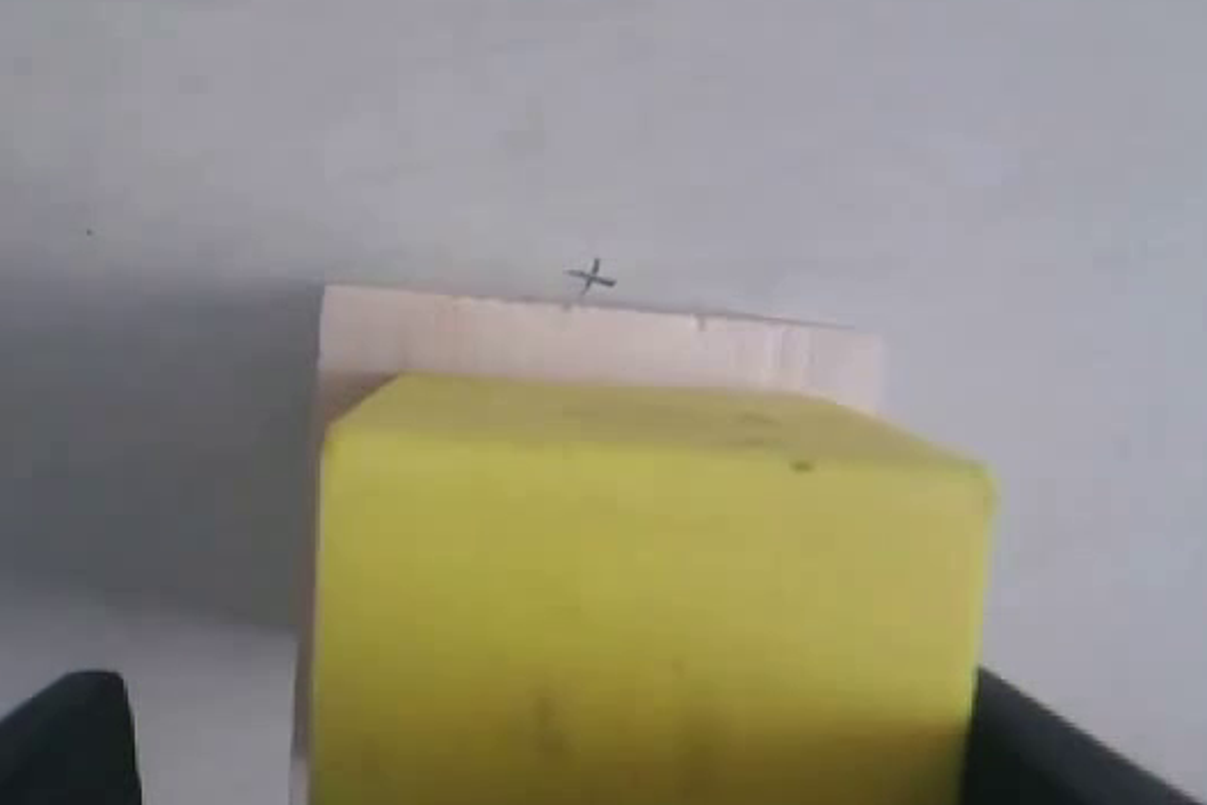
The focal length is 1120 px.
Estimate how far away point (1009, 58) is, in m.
0.227
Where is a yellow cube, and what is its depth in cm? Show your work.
Pixel: (648, 639)
Endpoints: (313, 699), (966, 722)
Size in pixels = sqrt((966 - 313)^2 + (722 - 699)^2) = 653 px
Real size ≈ 5.8 cm
Distance from the camera = focal length * real size / size in pixels = 1120 * 5.8 / 653 = 9.9 cm
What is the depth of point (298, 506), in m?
0.242
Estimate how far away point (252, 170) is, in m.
0.233
